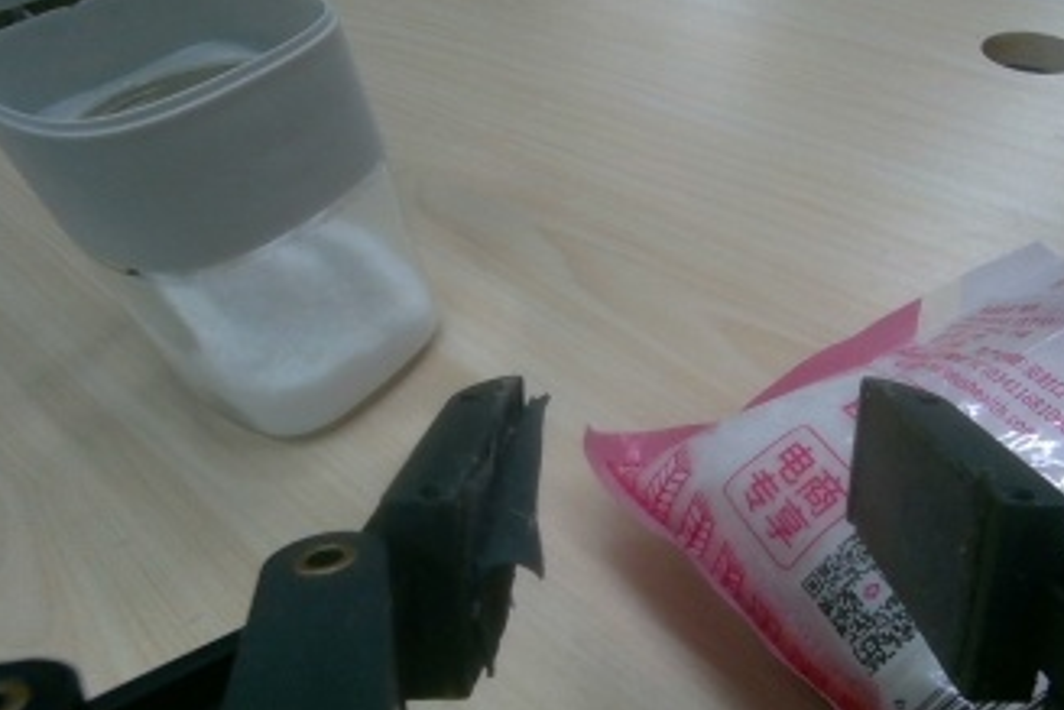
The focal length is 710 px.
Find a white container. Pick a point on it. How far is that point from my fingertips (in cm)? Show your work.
Where the fingertips would meet: pixel (680, 420), depth ≈ 11.2 cm
White container: pixel (170, 105), depth ≈ 14.3 cm
Ahead = object depth − fingertip depth = 14.3 − 11.2 = 3.1 cm
Right of the fingertips ≈ -10.1 cm
Down from the fingertips ≈ -6.2 cm
Total distance = √(ahead² + right² + down²) = √(3.1² + (-10.1)² + (-6.2)²) = 12.2 cm
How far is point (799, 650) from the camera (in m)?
0.141
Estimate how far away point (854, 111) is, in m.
0.330
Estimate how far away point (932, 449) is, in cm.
8.1
